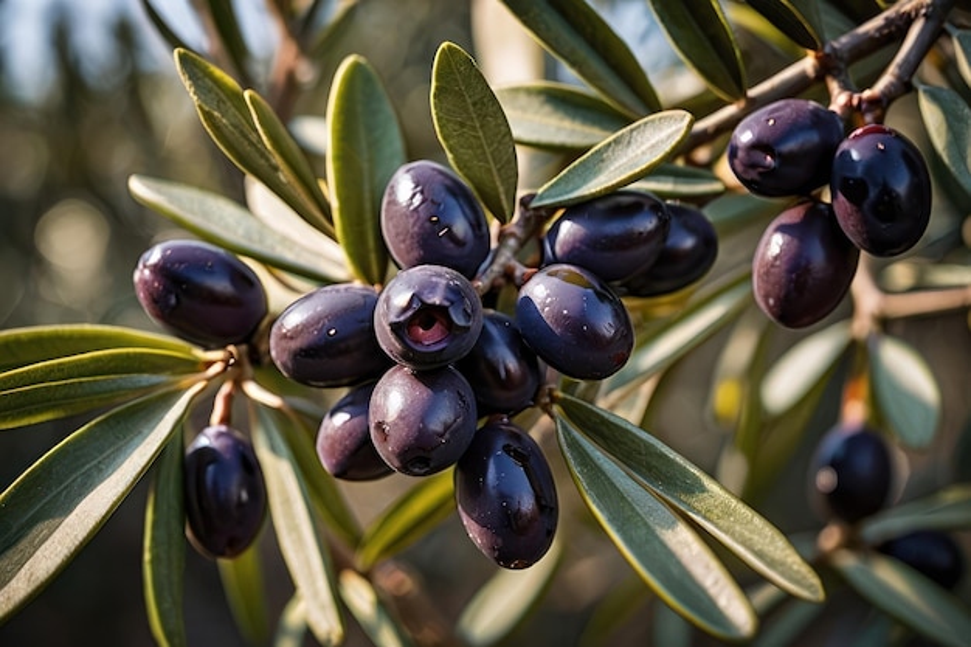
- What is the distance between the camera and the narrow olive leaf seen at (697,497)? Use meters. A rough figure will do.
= 0.21
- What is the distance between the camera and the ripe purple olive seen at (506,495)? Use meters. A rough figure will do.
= 0.21
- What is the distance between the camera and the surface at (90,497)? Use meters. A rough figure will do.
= 0.22
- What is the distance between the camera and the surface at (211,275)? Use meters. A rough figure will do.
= 0.23
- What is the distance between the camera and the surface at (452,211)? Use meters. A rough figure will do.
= 0.22
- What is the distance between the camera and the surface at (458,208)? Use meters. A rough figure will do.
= 0.22
